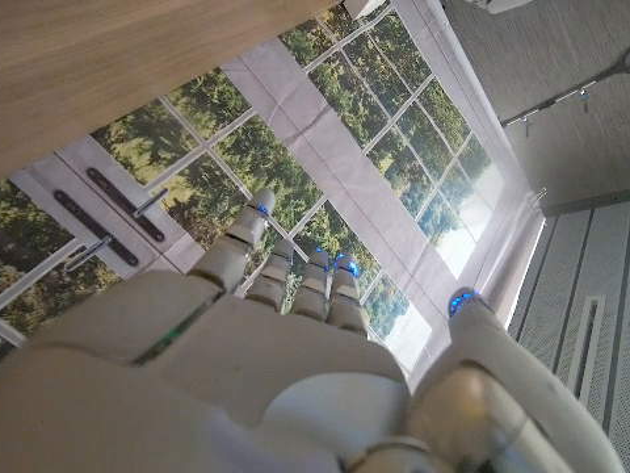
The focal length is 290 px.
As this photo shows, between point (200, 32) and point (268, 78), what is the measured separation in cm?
17.9

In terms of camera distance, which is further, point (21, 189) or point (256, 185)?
point (256, 185)

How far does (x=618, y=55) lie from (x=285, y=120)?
72.58 inches

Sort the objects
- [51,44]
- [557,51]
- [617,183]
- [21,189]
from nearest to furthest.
[51,44] < [21,189] < [557,51] < [617,183]

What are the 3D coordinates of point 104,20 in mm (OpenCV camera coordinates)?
(-199, -190, 309)

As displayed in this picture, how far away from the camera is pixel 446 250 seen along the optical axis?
0.752 metres

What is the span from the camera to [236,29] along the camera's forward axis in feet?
1.614

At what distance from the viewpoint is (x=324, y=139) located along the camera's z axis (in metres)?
0.630

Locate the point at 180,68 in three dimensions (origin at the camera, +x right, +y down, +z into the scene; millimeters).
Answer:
(-200, -233, 474)

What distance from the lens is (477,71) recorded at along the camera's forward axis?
183.0 centimetres

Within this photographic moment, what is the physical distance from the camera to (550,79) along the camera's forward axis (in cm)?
159.2

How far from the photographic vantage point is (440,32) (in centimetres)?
83.9

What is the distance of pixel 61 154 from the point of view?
0.431 meters

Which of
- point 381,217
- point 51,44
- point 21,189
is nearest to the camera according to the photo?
point 51,44

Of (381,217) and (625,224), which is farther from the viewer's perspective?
(625,224)

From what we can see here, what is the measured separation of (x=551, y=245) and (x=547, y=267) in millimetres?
199

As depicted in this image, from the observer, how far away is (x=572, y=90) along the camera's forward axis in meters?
1.549

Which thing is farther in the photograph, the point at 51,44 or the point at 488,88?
the point at 488,88

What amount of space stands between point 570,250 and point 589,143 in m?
0.624

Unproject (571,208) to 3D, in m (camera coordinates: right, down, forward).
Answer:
(1.880, -0.191, 1.977)

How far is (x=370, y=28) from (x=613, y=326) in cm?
172.0

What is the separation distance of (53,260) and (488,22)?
214.4cm

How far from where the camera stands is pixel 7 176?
1.322 feet
